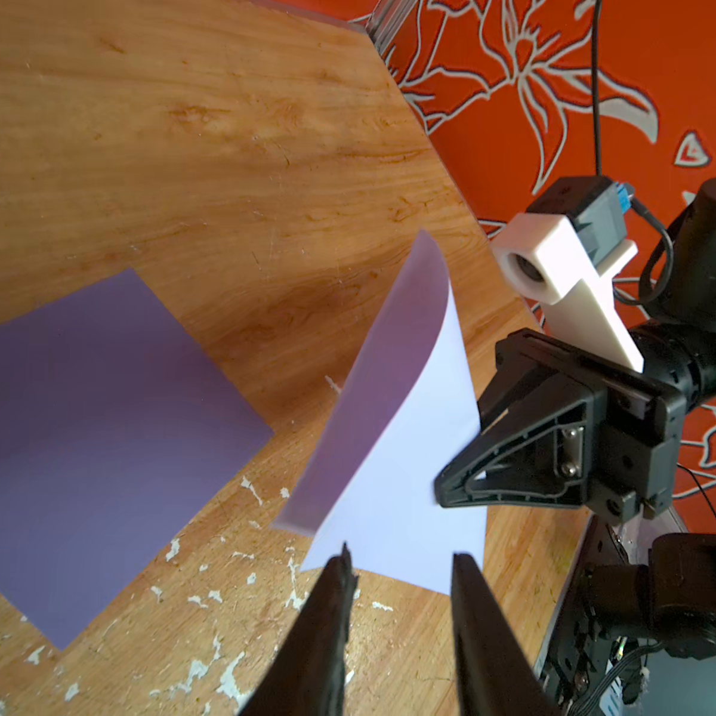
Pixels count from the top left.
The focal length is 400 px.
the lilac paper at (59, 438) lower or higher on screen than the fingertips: Higher.
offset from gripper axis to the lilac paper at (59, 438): 7 in to the left and 2 in down.
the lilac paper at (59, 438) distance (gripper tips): 9 in.
